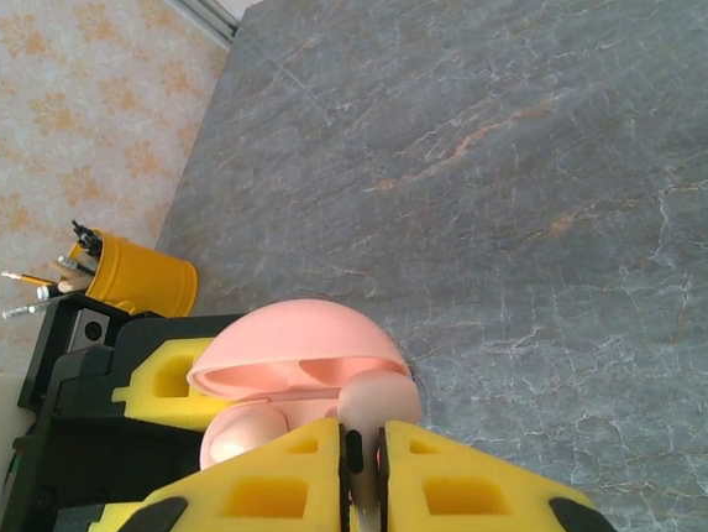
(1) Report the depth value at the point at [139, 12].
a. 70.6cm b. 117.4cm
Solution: a
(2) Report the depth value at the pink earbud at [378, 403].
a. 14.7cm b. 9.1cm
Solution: b
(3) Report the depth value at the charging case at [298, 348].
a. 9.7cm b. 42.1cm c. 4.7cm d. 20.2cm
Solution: a
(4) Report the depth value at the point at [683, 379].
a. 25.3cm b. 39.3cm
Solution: a
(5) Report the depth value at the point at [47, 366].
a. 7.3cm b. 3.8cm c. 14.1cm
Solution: c
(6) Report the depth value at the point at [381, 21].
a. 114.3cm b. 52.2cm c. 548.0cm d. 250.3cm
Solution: b
